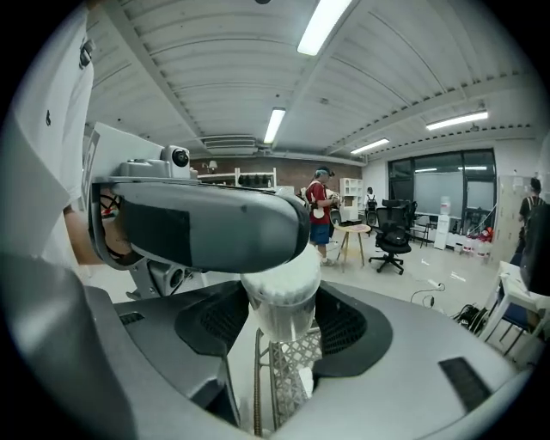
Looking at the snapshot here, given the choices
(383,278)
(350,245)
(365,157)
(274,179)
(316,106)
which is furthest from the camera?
(365,157)

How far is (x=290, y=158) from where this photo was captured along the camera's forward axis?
401.7cm

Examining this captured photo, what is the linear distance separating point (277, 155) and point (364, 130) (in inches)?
97.48

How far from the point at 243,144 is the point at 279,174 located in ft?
4.752

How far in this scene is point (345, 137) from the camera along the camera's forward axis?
306.1 centimetres

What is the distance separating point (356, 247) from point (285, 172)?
2.998 m

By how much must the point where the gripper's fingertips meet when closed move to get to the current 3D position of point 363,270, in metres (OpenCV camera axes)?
(1.383, 0.795, 1.736)

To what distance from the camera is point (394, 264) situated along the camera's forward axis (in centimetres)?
166.9

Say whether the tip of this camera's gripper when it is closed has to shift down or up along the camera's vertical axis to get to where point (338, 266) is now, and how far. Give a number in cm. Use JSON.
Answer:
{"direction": "down", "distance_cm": 77.8}

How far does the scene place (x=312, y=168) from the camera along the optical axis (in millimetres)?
4214

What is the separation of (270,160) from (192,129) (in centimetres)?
238.2

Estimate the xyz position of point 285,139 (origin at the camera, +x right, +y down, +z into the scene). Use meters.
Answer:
(0.152, -2.255, 3.353)

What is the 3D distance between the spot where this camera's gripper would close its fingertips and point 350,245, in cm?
333.8

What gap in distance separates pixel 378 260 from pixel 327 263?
1003mm

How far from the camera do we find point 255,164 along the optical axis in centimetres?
383.5

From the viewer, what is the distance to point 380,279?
1.535 meters

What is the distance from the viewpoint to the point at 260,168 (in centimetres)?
388.9

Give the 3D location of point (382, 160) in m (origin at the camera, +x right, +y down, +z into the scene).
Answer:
(3.681, -2.110, 3.714)

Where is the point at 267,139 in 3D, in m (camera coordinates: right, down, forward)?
(-0.276, -1.729, 2.565)

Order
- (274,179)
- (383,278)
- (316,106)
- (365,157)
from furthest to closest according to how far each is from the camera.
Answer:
(365,157) > (274,179) > (316,106) > (383,278)

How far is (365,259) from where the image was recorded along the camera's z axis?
2.158 m

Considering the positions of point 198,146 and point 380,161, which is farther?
point 380,161

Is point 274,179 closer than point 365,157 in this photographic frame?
Yes

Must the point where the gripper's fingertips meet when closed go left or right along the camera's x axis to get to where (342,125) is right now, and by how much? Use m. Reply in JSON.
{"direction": "right", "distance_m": 1.460}

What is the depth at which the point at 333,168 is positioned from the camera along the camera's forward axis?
4375 millimetres

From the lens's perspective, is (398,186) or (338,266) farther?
(398,186)

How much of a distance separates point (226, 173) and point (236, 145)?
1.000 metres
